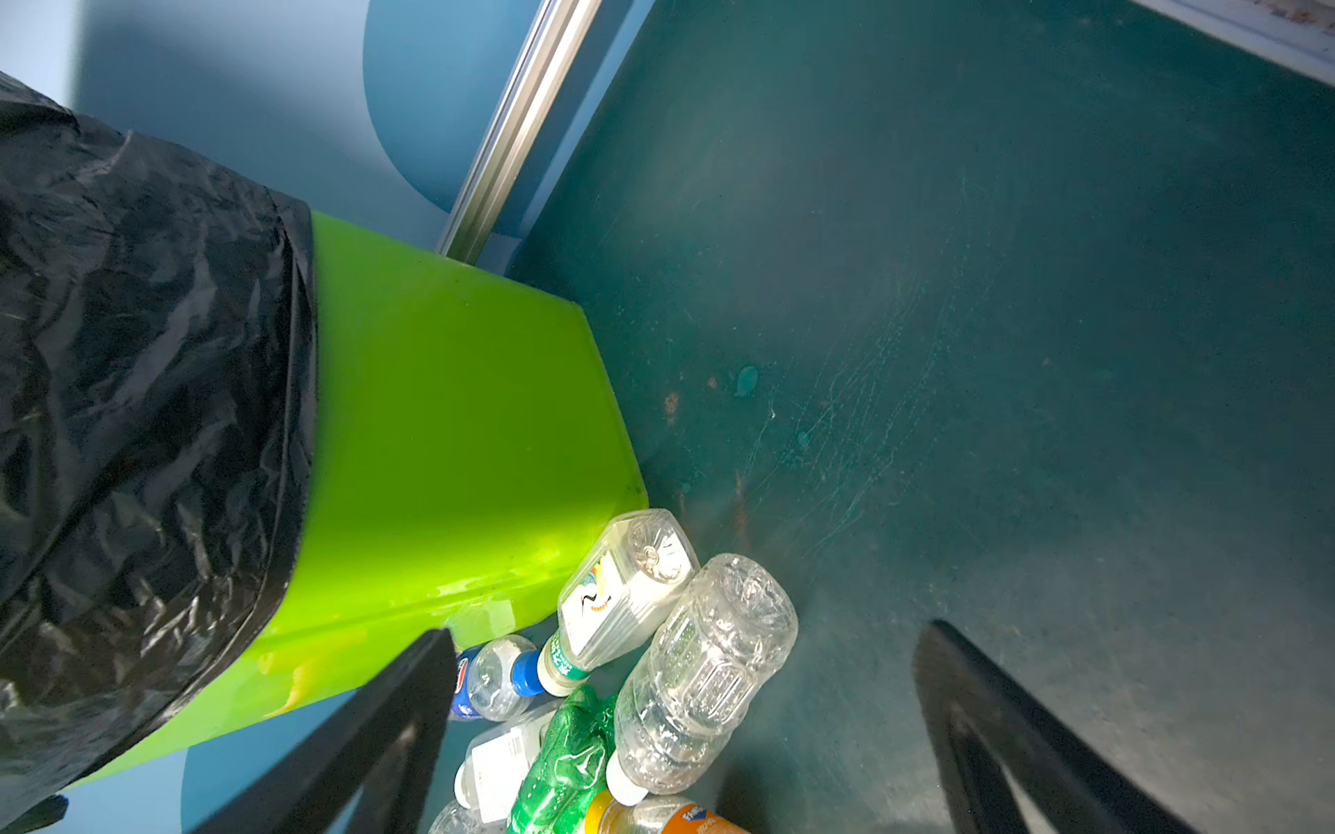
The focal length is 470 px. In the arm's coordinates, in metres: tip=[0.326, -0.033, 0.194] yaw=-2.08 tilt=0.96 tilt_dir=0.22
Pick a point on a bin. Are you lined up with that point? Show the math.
Bin: at (447, 433)
Going straight down, the gripper lands at: (925, 548)
Gap right in the image ~ -0.206 m
Gap up in the image ~ 0.057 m
Image right, in the arm's axes = (cos(yaw), sin(yaw)) = (cos(-2.08), sin(-2.08)) = (-0.487, -0.873)
Image up, in the arm's axes = (-sin(yaw), cos(yaw)) = (0.873, -0.487)
Move = gap right * image right + gap up * image up = -0.206 * (-0.487, -0.873) + 0.057 * (0.873, -0.487) = (0.150, 0.152) m
New position = tip + move = (0.326, -0.033) + (0.150, 0.152) = (0.476, 0.119) m
Distance to move = sqrt(0.150**2 + 0.152**2) = 0.214 m
Lined up (within 0.02 m)? 0.214 >= 0.02, so no
